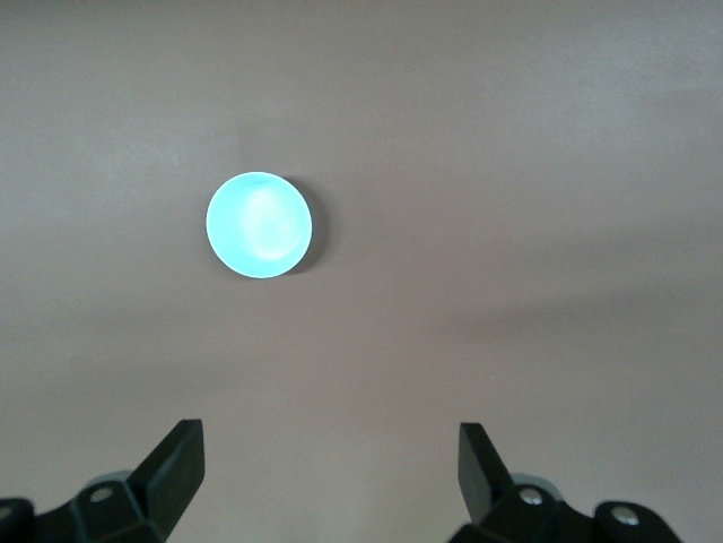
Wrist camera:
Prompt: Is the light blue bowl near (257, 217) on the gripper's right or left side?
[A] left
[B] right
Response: A

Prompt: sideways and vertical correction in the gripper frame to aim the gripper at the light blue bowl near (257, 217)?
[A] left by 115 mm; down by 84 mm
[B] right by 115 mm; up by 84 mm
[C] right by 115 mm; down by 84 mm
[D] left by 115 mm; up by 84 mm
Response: D

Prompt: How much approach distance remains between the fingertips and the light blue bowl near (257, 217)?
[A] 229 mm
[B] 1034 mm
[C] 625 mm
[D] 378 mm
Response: D

